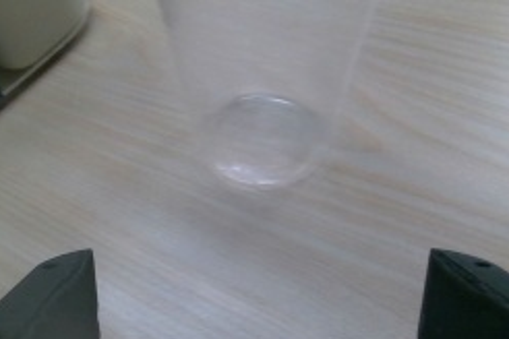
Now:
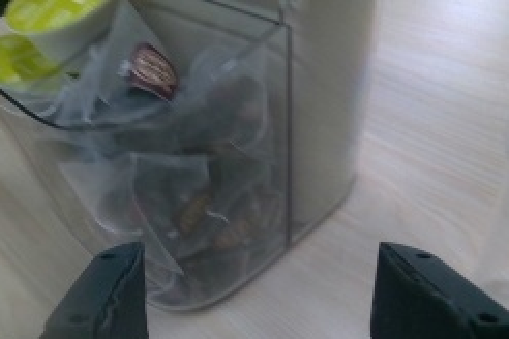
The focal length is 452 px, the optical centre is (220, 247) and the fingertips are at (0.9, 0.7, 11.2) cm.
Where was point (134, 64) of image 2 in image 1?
out of view
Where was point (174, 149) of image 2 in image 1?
out of view
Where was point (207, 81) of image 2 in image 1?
out of view
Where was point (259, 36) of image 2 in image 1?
out of view
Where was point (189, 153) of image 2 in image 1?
out of view
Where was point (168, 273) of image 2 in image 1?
out of view
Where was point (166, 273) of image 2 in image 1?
out of view
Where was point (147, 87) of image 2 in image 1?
out of view
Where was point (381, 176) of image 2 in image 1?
[124, 11]
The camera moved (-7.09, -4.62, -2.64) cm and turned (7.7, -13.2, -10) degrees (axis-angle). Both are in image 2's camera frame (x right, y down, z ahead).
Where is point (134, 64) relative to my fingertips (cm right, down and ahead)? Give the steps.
Match in image 1: out of view, so can't triangulate
Depth ≈ 15.1 cm
Right of the camera = (x − centre x) × depth ÷ focal length = (134 − 220) × 15.1 ÷ 452 = -2.9 cm
Down from the camera = (y − centre y) × depth ÷ focal length = (64 − 247) × 15.1 ÷ 452 = -6.1 cm
From the fingertips = (right, down, depth) − fingertips = (-2.9, -6.1, 15.1) − (0.9, 0.7, 11.2) = (-3.8, -6.8, 3.9) cm
If I closed now, would that point be between the fingertips? no
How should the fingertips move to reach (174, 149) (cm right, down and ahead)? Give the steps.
Match in image 1: out of view, so can't triangulate
Depth ≈ 15.4 cm
Right of the camera = (x − centre x) × depth ÷ focal length = (174 − 220) × 15.4 ÷ 452 = -1.6 cm
Down from the camera = (y − centre y) × depth ÷ focal length = (149 − 247) × 15.4 ÷ 452 = -3.3 cm
From the fingertips = (right, down, depth) − fingertips = (-1.6, -3.3, 15.4) − (0.9, 0.7, 11.2) = (-2.5, -4.0, 4.2) cm
If I closed now, would that point be between the fingertips? no
